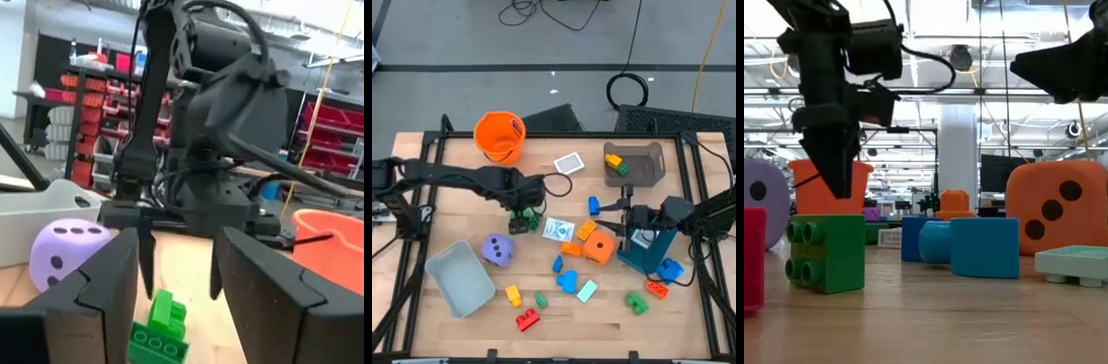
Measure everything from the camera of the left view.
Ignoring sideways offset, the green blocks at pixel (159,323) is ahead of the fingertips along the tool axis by 17 cm.
